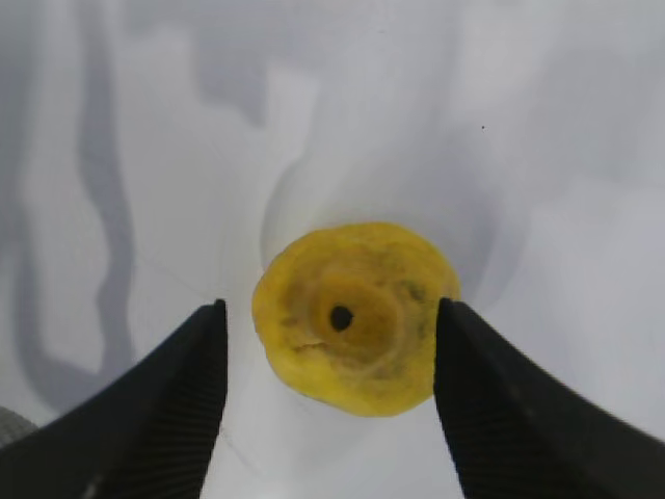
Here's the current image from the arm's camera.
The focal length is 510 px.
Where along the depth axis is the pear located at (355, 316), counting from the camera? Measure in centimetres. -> Approx. 15.1 cm
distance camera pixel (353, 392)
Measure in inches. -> Approx. 6.1 in
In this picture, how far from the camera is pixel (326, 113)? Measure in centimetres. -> Approx. 21.2 cm
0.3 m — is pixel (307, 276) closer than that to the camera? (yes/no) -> Yes
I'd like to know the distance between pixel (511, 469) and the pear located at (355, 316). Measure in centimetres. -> Approx. 7.8 cm
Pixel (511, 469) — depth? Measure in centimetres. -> Approx. 7.7 cm
